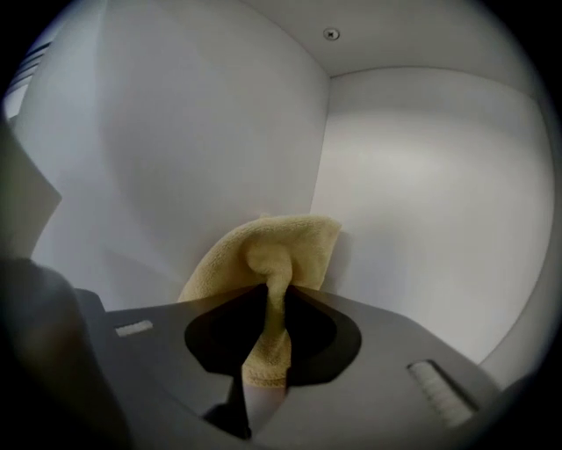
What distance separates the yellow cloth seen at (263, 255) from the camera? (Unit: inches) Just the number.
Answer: 3.9
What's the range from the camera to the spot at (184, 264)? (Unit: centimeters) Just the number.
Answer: 7.4
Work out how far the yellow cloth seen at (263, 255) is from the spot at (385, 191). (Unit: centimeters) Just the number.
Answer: 11.7
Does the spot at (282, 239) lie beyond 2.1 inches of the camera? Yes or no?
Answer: yes
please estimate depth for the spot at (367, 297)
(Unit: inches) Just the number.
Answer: 4.2
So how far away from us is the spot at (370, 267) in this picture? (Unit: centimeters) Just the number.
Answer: 10.7
